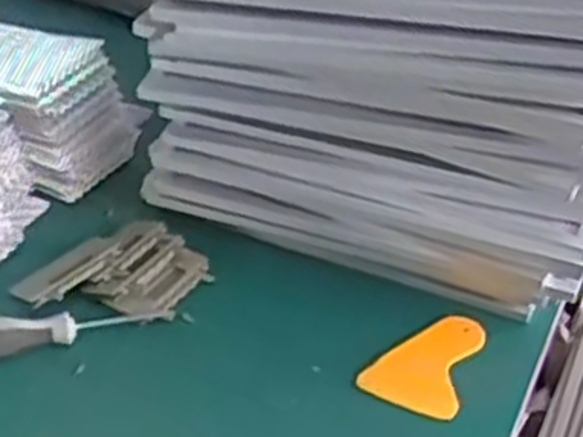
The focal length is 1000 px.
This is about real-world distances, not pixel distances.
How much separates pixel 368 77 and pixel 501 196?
0.440 feet

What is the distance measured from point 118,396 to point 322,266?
0.673 feet

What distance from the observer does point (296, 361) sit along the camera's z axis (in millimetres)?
725

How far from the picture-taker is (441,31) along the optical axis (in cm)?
61.7

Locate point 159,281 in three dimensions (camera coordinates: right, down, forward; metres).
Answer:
(-0.103, 0.049, 0.776)

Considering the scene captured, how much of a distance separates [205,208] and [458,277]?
212mm

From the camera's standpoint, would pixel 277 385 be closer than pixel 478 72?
No

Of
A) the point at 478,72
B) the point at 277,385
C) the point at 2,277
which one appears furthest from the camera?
the point at 2,277

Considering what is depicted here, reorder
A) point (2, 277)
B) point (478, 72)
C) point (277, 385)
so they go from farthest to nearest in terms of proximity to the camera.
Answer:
point (2, 277) > point (277, 385) > point (478, 72)

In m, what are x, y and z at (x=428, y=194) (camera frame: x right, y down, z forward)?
(0.099, -0.017, 0.728)

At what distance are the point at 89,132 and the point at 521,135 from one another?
1.291ft

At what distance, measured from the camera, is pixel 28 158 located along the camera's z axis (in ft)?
2.79

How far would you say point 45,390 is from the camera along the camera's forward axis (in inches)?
27.40

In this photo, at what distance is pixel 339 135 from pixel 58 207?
275mm

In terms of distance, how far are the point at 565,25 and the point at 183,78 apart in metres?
0.28

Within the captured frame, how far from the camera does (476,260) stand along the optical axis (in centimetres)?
72.3

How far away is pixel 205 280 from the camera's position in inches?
31.01

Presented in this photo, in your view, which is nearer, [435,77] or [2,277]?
[435,77]

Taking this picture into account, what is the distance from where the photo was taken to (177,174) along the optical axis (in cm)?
80.0

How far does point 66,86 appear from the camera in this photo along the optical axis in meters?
0.85

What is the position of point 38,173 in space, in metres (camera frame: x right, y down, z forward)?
(-0.217, -0.039, 0.858)

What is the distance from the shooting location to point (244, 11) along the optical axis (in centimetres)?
64.2

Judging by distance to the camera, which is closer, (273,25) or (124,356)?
(273,25)
